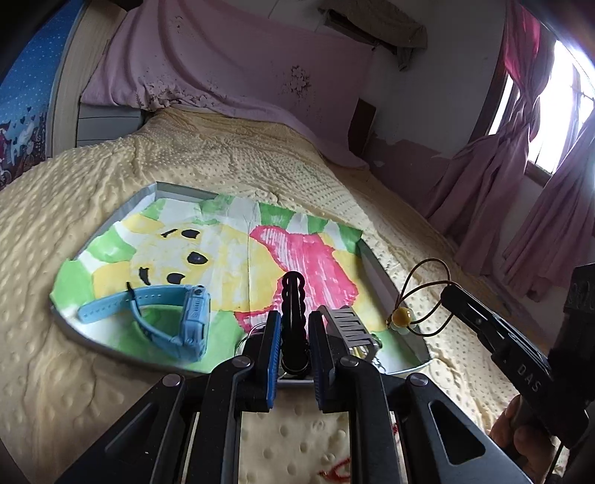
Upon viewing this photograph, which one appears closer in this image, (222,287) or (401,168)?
(222,287)

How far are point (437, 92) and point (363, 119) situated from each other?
2.053ft

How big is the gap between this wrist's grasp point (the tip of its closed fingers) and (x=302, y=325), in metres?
0.017

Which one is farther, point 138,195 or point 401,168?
point 401,168

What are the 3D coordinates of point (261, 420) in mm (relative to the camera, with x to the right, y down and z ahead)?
(-23, 111, 130)

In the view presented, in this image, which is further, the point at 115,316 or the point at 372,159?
the point at 372,159

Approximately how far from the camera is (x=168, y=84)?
0.780m

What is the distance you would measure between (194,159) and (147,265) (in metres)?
0.364

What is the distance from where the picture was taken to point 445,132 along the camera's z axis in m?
0.927

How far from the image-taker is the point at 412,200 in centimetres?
115.1

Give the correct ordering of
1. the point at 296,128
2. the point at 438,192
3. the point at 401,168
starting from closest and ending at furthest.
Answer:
the point at 438,192
the point at 296,128
the point at 401,168

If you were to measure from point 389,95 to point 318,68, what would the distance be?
0.597 metres

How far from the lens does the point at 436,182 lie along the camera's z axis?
1003mm

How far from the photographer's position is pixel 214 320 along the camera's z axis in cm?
18.7

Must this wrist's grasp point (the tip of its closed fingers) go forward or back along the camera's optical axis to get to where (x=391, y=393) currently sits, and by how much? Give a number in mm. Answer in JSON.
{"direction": "back", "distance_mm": 67}

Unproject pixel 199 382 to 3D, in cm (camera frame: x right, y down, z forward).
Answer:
(-3.5, 4.6, 7.1)

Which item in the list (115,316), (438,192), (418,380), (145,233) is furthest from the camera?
(438,192)

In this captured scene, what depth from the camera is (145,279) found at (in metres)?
0.186

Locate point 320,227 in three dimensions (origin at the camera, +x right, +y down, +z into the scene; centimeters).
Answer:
(4.3, -5.1, 36.2)

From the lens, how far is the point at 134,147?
407 mm

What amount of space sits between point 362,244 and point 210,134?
727 mm

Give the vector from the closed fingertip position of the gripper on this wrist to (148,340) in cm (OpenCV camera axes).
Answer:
(-11.0, 2.6, 1.0)

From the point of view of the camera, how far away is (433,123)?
39.52 inches

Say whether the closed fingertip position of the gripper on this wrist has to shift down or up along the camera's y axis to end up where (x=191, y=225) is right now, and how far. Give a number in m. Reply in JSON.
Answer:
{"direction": "up", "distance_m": 0.080}

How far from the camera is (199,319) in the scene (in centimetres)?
13.5

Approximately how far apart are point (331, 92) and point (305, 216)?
4.717ft

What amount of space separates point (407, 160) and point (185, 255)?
1.427 m
